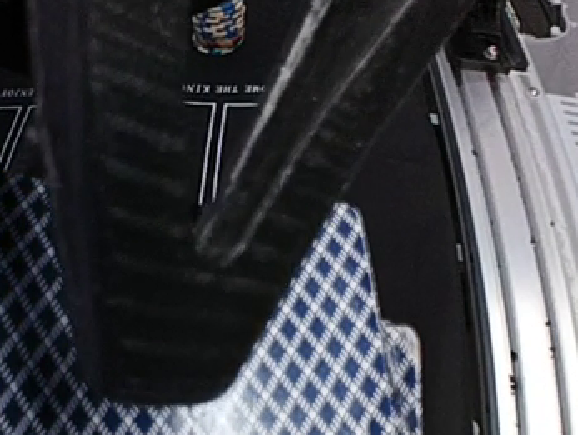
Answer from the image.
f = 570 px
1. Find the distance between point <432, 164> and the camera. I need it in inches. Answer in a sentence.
The distance between the camera and point <432, 164> comes out to 14.6 inches.
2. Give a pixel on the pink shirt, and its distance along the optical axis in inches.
I can't see the pink shirt here.
